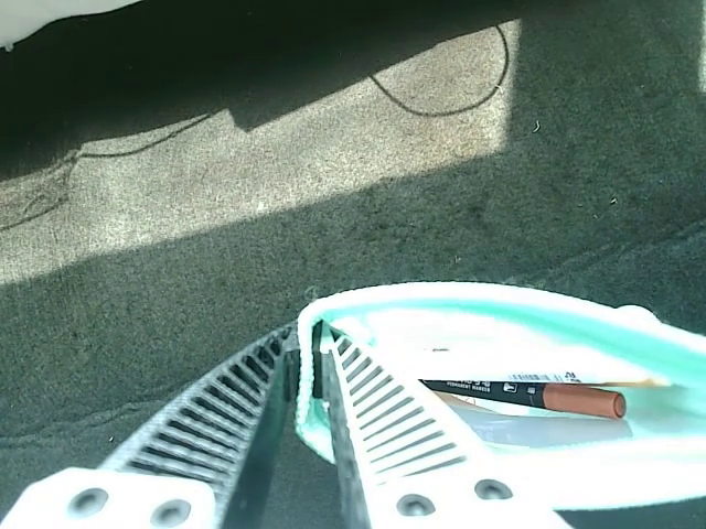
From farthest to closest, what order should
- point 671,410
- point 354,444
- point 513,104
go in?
point 513,104 → point 671,410 → point 354,444

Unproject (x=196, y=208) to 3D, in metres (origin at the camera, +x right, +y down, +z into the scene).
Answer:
(-0.078, -0.026, 0.269)

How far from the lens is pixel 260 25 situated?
26.3 centimetres

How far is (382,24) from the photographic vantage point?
0.260m

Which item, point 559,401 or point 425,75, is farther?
point 425,75

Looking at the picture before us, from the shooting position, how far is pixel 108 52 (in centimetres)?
26.6

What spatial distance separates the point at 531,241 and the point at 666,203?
0.238 ft

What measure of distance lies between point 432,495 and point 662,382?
0.107 m

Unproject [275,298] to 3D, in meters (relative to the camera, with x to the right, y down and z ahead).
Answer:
(-0.036, 0.022, 0.270)

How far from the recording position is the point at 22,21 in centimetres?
25.7

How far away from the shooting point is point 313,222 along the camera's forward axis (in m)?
0.268

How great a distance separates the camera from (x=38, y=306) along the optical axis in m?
0.271

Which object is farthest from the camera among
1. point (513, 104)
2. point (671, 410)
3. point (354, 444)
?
point (513, 104)

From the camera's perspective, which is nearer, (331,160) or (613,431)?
(613,431)

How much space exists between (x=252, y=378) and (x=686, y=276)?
10.07 inches

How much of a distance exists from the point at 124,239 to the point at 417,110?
0.170 m

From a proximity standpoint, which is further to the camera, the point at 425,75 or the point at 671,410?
the point at 425,75

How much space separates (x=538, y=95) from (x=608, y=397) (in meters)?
0.162

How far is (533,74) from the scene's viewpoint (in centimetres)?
25.6

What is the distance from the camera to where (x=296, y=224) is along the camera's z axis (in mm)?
268

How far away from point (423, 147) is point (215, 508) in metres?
0.223

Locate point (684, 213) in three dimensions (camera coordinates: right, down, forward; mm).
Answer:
(180, -23, 264)

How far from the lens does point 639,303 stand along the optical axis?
0.878 feet
